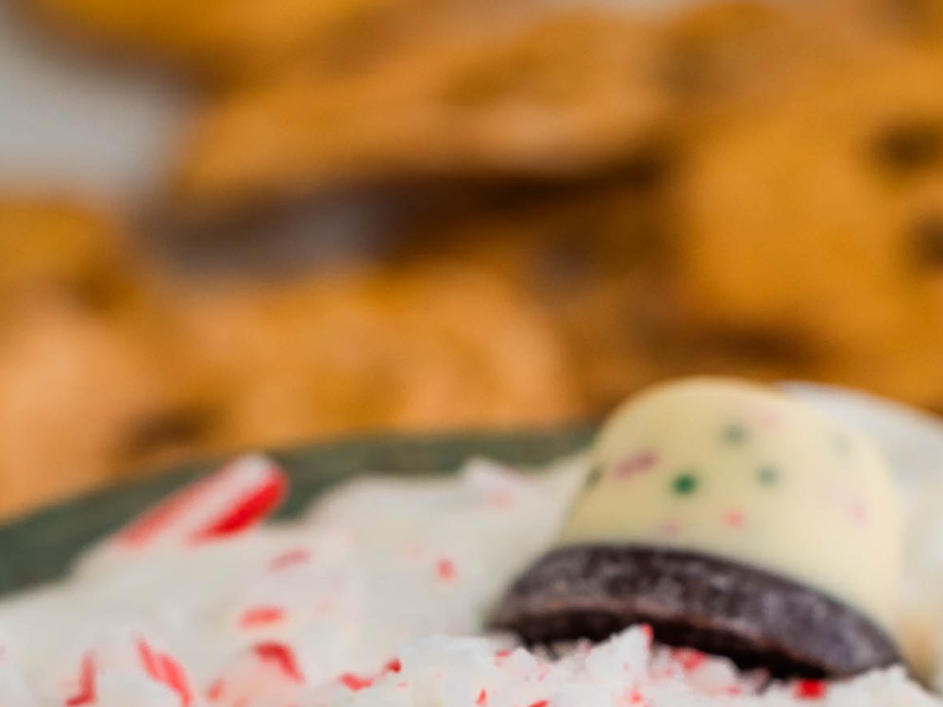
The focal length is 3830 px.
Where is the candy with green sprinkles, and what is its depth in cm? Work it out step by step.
Pixel: (725, 534)
Edge pixels: (561, 534), (899, 534)
Span in pixels = 899 - 561 = 338 px
Physical span ≈ 2.2 cm
Depth = focal length * physical span / span in pixels = 3830 * 2.2 / 338 = 24.9 cm
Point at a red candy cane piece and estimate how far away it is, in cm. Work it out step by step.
Pixel: (210, 505)
Edge pixels: (111, 544), (285, 477)
Span in pixels = sqrt((285 - 111)^2 + (544 - 477)^2) = 186 px
Physical span ≈ 1.4 cm
Depth = focal length * physical span / span in pixels = 3830 * 1.4 / 186 = 28.8 cm
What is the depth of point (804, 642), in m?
0.249
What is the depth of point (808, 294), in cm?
37.1
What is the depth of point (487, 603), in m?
0.261
